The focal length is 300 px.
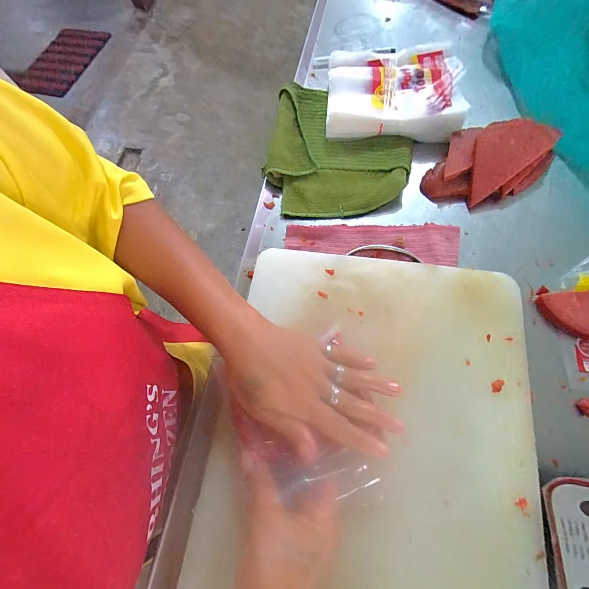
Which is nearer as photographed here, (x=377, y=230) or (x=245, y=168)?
(x=377, y=230)

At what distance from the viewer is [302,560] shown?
0.631 feet

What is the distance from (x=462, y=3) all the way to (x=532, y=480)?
774 millimetres

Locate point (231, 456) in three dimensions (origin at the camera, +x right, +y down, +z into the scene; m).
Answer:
(-0.064, 0.165, 0.301)

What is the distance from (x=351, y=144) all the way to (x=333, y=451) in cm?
40.2

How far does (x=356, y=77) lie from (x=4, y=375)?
52.1 cm

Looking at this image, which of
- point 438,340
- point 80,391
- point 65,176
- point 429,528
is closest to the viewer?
point 80,391

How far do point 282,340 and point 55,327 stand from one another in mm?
161

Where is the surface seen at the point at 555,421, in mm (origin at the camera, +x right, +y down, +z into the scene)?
(258, 126, 293)

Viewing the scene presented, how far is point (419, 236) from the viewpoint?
1.217 feet

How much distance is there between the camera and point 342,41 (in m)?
0.547

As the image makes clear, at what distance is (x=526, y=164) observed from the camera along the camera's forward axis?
0.370 m

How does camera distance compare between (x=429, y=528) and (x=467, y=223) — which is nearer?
(x=429, y=528)

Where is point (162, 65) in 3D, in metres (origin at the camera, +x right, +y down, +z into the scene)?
(-0.759, -1.311, 1.694)

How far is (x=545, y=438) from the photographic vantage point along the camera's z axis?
0.947 feet

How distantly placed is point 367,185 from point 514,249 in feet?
0.651

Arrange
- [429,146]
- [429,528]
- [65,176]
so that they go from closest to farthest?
[65,176] < [429,528] < [429,146]

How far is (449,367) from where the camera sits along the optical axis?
298 millimetres

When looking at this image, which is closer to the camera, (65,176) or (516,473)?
(65,176)

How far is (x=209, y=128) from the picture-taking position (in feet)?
4.994

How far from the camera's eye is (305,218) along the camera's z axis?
0.403 metres

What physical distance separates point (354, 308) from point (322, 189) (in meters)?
0.185

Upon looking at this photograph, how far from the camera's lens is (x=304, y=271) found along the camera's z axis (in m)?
0.348
